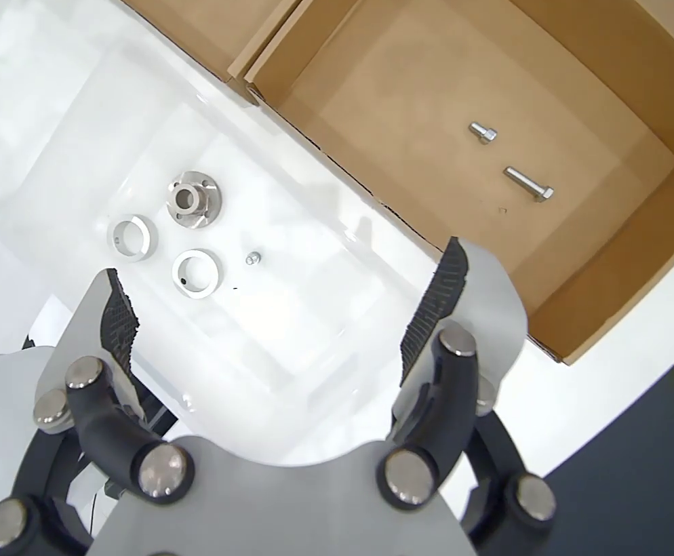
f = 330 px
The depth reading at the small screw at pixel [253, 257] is 31.4 centimetres.
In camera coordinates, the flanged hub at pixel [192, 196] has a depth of 29.5 centimetres.
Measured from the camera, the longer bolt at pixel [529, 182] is 28.8 centimetres away.
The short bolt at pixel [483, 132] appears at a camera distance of 28.1 centimetres.
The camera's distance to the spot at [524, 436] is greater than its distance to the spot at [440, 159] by 5.3 centimetres.
